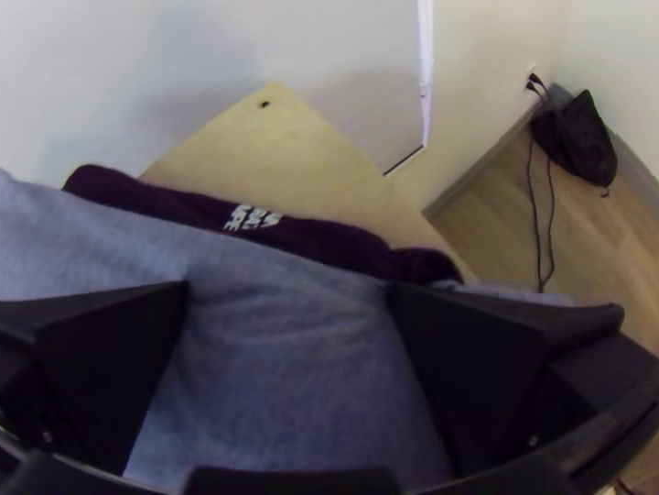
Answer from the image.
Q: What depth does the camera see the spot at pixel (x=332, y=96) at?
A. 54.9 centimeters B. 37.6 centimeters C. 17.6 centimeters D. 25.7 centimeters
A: B
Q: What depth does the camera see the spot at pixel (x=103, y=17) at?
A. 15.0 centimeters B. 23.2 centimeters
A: A
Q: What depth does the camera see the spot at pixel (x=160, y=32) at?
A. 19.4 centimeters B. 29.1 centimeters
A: A
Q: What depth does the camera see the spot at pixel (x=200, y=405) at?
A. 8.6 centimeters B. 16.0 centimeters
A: A
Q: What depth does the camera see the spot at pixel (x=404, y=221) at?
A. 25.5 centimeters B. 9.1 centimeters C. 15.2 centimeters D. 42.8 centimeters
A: C
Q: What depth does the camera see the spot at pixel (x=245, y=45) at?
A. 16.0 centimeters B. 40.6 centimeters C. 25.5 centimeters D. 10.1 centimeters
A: C
